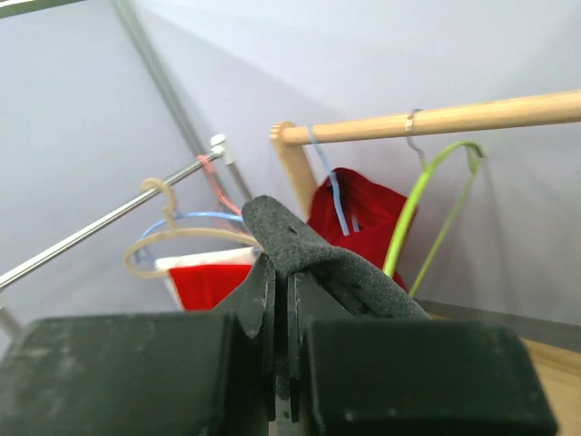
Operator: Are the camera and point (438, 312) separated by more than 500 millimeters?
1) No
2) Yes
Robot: 2)
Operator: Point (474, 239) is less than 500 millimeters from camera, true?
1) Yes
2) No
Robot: 2)
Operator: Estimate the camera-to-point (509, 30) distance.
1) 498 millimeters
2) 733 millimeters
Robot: 1)
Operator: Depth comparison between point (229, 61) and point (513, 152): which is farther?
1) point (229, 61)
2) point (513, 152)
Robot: 1)
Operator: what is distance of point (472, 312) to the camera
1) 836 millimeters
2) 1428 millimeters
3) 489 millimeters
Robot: 1)
